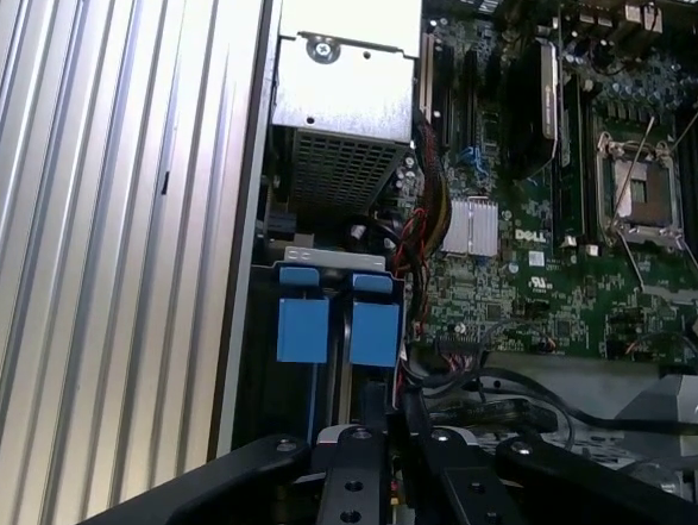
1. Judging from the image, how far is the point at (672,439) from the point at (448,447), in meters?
0.256 m.
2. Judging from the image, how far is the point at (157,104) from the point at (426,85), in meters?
0.209 m.
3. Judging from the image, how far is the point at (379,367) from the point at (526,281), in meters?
0.208 m.
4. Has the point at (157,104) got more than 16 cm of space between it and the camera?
Yep.
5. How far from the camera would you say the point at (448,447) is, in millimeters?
104 mm.
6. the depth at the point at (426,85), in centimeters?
36.8 cm.
